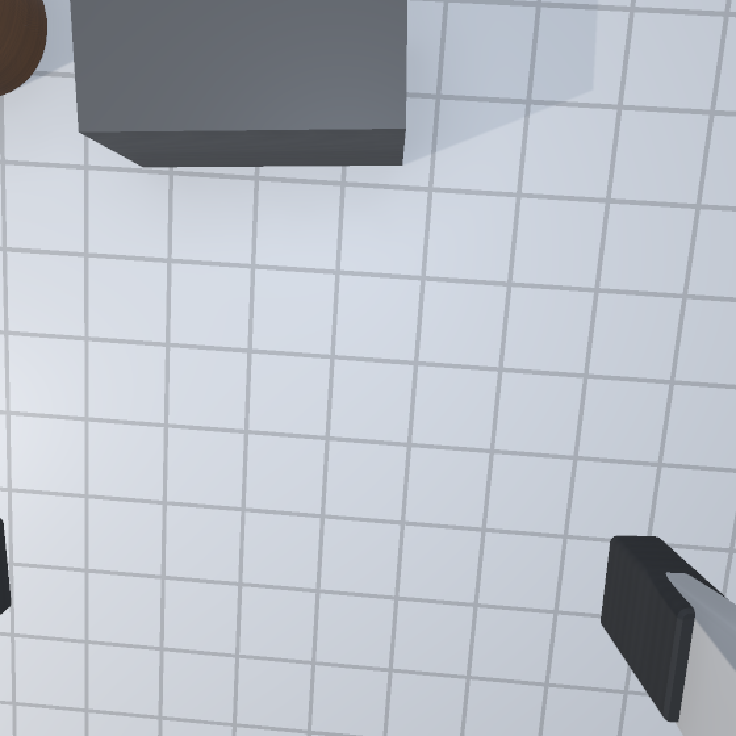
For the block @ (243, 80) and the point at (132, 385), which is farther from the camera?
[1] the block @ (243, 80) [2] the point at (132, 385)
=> [2]
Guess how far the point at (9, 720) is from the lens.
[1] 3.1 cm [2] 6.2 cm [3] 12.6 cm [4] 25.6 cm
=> [4]
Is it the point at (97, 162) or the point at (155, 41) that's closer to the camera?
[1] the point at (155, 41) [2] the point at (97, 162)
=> [1]
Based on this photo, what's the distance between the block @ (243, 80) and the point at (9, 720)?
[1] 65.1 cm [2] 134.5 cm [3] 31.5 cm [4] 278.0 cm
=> [3]
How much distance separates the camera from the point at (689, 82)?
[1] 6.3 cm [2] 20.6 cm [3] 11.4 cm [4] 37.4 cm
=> [2]
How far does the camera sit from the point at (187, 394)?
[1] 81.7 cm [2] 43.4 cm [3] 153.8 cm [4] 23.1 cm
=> [4]
